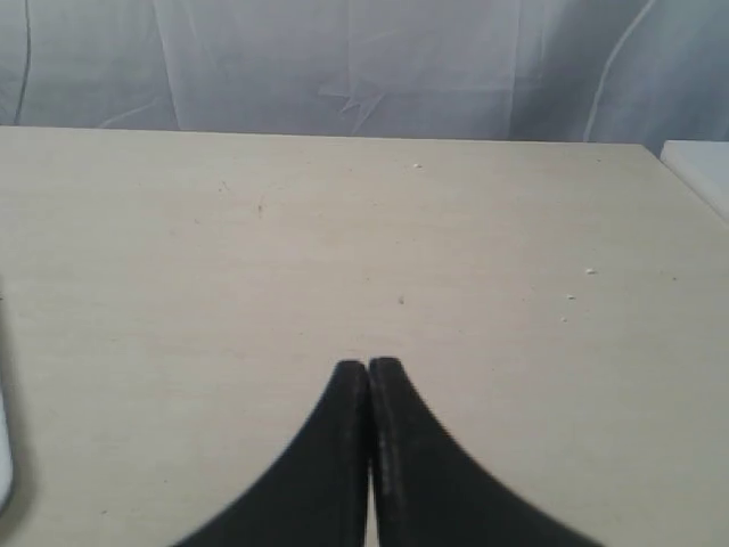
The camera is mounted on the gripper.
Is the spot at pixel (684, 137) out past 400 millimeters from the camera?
yes
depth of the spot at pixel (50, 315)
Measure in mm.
407 millimeters
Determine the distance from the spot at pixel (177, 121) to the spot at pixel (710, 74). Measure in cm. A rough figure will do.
77 centimeters
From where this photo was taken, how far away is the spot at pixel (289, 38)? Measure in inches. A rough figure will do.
31 inches
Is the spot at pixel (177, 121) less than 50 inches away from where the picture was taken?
yes
